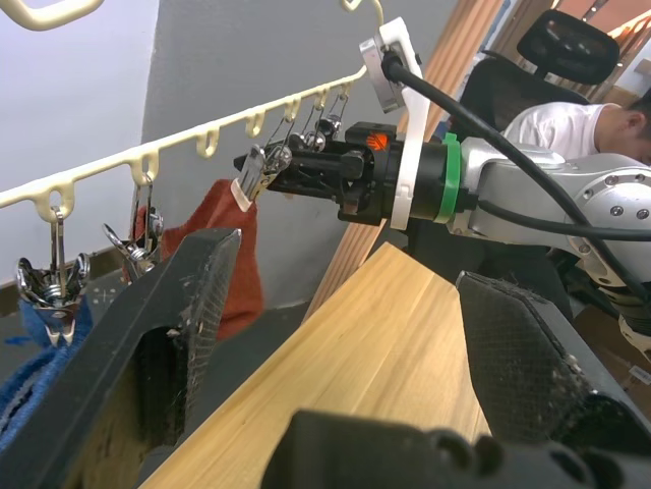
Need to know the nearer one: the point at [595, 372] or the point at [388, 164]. the point at [595, 372]
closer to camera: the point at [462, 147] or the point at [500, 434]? the point at [500, 434]
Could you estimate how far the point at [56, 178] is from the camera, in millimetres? 143 mm
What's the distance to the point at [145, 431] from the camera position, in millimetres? 70 mm
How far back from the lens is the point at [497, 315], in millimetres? 88 mm
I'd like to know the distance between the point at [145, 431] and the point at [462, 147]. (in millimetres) 239 mm
